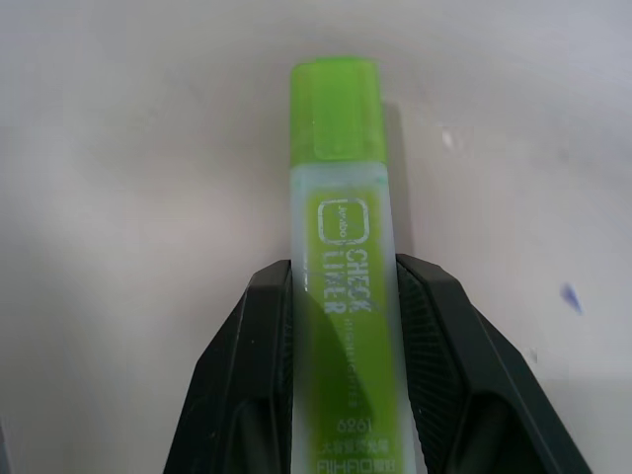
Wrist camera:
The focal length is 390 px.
Which is farther out, point (110, 232) or point (401, 404)? Format: JSON
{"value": "point (110, 232)"}
Which one is more in the foreground, point (382, 173) or point (440, 431)? Format: JSON
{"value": "point (440, 431)"}
How far does the camera sit from the green marker at (338, 238)? [metres] Format: JSON
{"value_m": 0.084}
What is the Euclidean distance between point (401, 404) and the green marker at (338, 238)? [metres] Format: JSON
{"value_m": 0.036}
How far away from the viewer does point (431, 209) sit? [metres] Format: JSON
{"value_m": 0.107}
From where this photo was taken, how far away is point (569, 146)? [metres] Format: JSON
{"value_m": 0.110}
Could you tell me how far apart point (392, 298) and point (440, 431) really are? [metres] Format: JSON
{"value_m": 0.027}
How far is it from point (110, 232) over to point (569, 146)? [metres] Format: JSON
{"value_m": 0.131}
